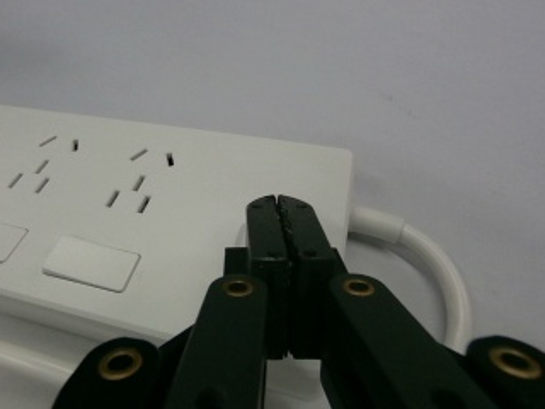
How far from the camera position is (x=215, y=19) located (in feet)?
0.879

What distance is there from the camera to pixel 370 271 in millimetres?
137

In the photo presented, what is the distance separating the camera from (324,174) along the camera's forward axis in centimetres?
13.6

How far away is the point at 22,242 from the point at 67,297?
0.097ft

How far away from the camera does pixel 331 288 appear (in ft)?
0.232

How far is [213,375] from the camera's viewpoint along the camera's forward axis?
5.1cm

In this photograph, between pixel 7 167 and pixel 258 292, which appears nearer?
pixel 258 292

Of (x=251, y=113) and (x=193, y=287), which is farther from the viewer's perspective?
(x=251, y=113)

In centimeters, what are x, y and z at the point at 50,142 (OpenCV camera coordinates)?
(-9.5, -2.7, 15.1)

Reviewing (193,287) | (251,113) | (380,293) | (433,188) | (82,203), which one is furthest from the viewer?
(251,113)

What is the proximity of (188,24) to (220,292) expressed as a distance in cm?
25.0

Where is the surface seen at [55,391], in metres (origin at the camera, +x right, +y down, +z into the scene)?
(-0.069, 0.059, 0.112)

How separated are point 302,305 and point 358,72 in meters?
0.178

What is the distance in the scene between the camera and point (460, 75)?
21.5 centimetres

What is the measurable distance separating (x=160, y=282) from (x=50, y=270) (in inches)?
1.41

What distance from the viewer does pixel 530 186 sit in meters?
0.163

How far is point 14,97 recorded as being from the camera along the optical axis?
0.700 feet
